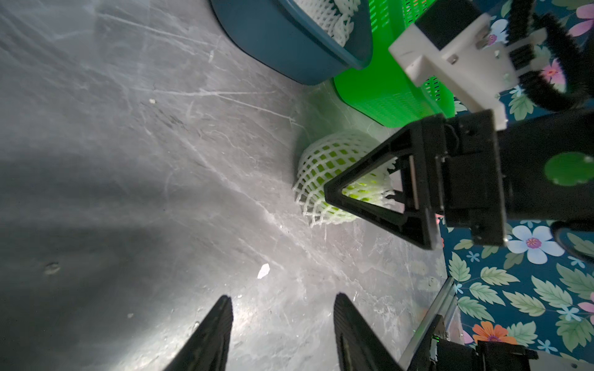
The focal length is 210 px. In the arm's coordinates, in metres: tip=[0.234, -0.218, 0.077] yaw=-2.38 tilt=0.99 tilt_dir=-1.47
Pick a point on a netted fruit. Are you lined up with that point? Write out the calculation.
Netted fruit: pixel (327, 167)
Going straight down, the gripper lands at: (219, 284)
Error right in the image ~ 0.068 m
Error up in the image ~ 0.084 m
Image right, in the arm's axes = (cos(yaw), sin(yaw)) = (cos(-2.38), sin(-2.38)) = (-0.724, -0.690)
Image up, in the arm's axes = (-sin(yaw), cos(yaw)) = (0.690, -0.724)
Move = error right * image right + error up * image up = 0.068 * (-0.724, -0.690) + 0.084 * (0.690, -0.724) = (0.009, -0.108) m
Target = tip + move = (0.234, -0.218) + (0.009, -0.108) = (0.243, -0.326) m
Length of the move = sqrt(0.009**2 + (-0.108)**2) = 0.108 m
Lined up (within 0.02 m)? 0.108 >= 0.02, so no
